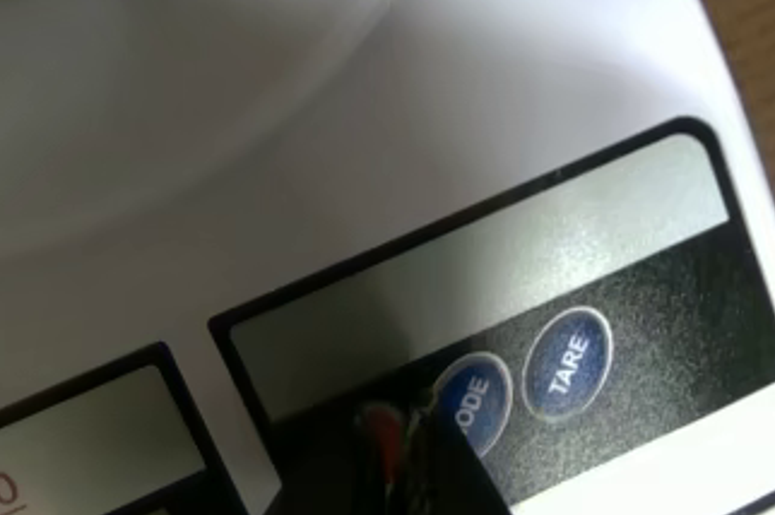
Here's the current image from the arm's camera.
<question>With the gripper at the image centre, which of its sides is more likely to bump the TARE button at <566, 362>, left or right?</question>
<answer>Right.</answer>
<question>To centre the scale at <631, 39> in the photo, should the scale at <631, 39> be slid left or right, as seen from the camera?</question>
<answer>Left.</answer>
